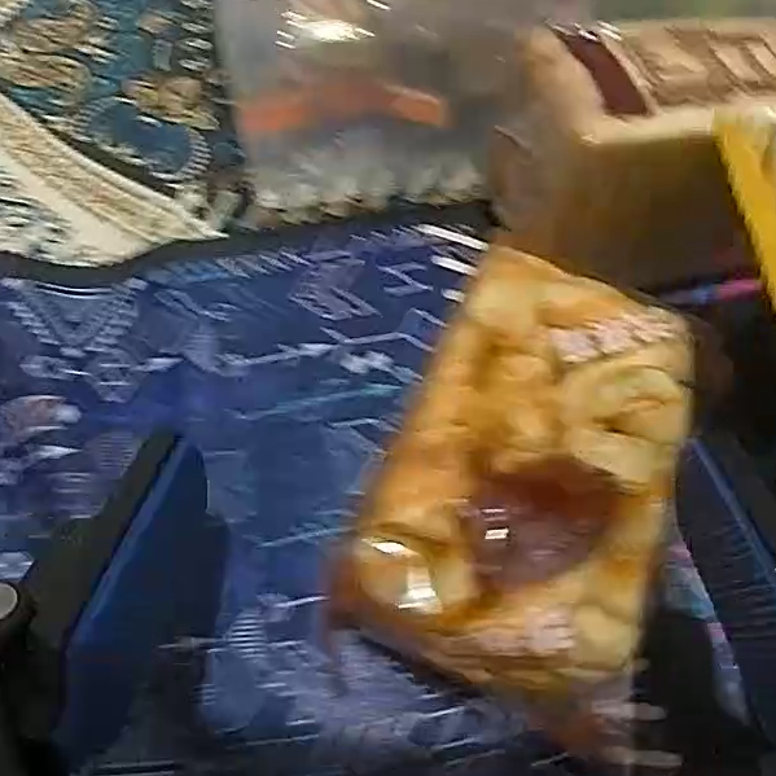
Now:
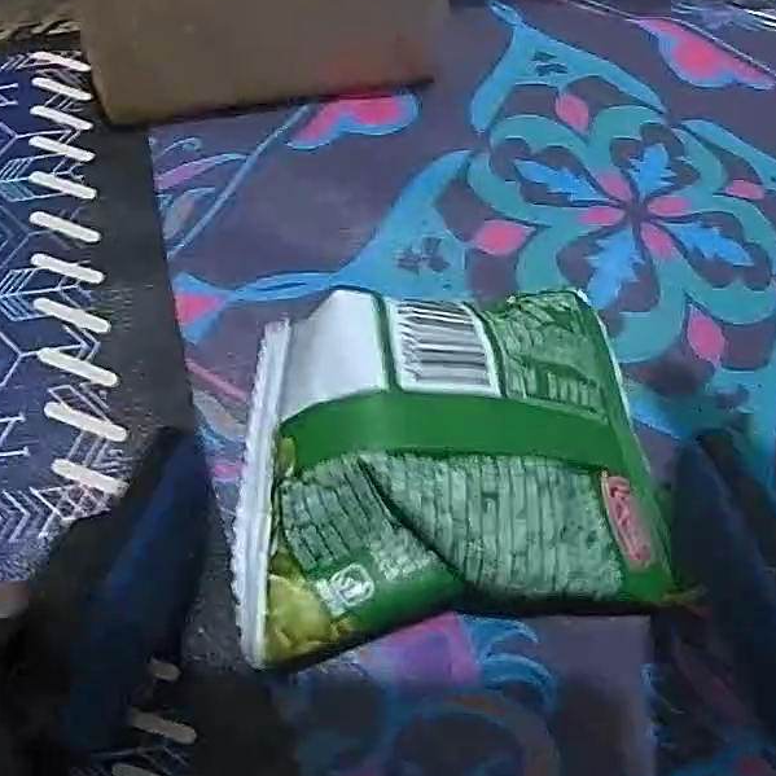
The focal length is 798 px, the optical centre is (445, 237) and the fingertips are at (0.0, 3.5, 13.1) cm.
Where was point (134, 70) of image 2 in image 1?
[576, 267]
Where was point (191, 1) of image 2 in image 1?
[652, 210]
